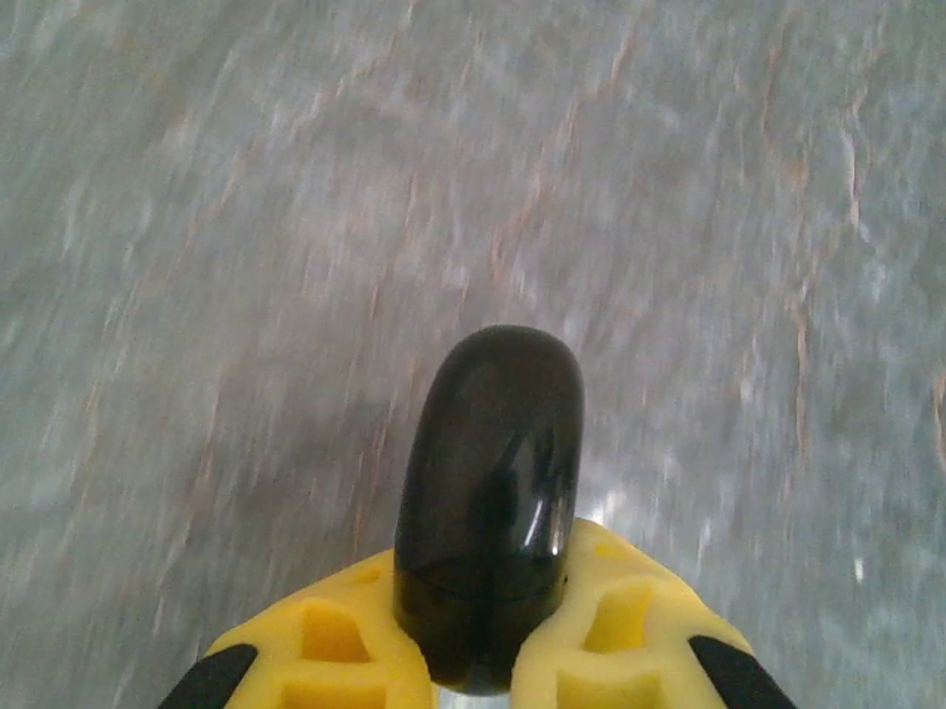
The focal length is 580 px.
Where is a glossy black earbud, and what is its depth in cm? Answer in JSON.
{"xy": [488, 505], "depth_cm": 6.1}
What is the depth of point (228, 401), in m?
0.123
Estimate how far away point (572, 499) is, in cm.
6.9
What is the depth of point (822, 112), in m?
0.201
